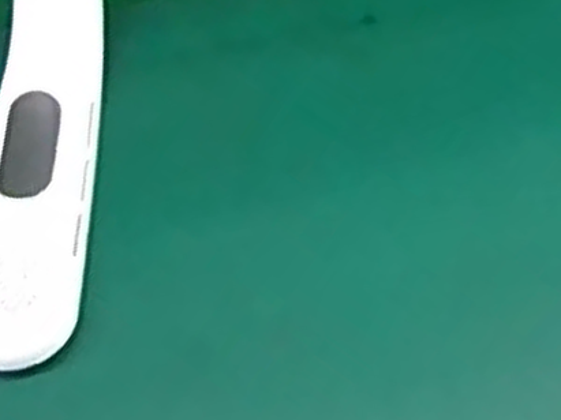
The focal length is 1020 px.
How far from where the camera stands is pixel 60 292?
415 mm

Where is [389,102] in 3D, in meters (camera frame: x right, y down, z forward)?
(0.051, -0.050, 0.477)

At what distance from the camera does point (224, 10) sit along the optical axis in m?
0.503

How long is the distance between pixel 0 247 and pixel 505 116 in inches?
9.23

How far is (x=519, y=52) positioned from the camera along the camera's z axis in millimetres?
490

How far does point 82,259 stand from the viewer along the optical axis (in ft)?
1.406

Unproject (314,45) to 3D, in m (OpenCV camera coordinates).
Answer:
(0.016, -0.080, 0.491)

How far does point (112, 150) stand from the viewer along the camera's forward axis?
18.01 inches

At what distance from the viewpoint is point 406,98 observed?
0.478 m

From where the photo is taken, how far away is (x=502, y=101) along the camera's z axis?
0.478 meters

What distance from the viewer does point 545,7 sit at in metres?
0.501

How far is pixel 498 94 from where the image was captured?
47.9 cm

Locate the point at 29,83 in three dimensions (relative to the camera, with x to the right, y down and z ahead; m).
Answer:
(-0.115, -0.058, 0.458)
